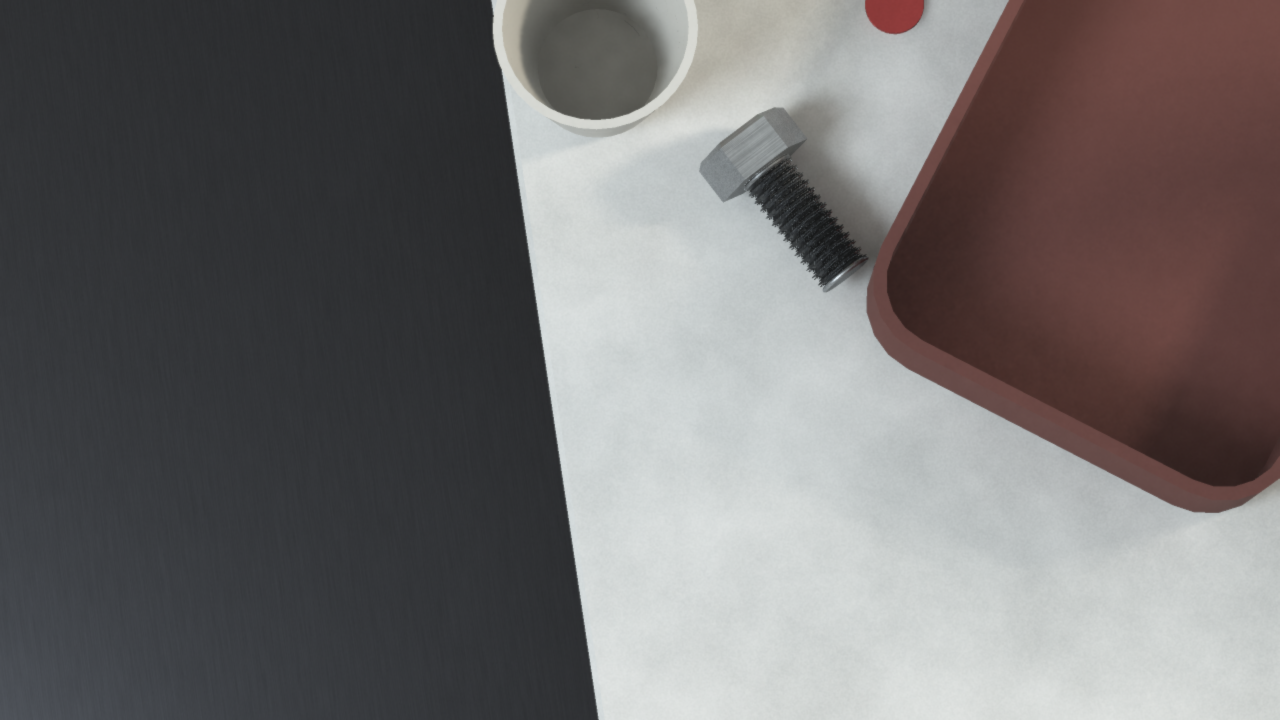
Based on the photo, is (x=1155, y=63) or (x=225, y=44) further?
(x=225, y=44)

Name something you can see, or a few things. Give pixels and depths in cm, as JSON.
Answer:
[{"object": "cup", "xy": [595, 58], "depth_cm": 166.6}]

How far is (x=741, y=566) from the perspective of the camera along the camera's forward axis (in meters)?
1.649

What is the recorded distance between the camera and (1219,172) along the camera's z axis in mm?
1660

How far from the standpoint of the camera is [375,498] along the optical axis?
247.9cm

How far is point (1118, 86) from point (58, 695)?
0.962 m

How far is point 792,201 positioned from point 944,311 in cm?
6.5

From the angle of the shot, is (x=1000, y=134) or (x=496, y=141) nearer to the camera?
(x=1000, y=134)

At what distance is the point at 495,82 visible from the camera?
2.504m

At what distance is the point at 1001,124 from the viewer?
65.44 inches

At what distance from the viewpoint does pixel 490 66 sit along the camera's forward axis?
2.505 meters

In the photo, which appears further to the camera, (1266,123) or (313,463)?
(313,463)

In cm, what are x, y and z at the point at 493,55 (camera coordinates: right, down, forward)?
(-7.5, -15.6, 250.6)

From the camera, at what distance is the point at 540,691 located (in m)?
2.468

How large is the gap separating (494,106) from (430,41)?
0.155ft

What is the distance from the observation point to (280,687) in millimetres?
2468

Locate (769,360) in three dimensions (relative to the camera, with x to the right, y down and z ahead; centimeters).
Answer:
(4.4, 0.0, 165.8)

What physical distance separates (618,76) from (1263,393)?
0.801 feet
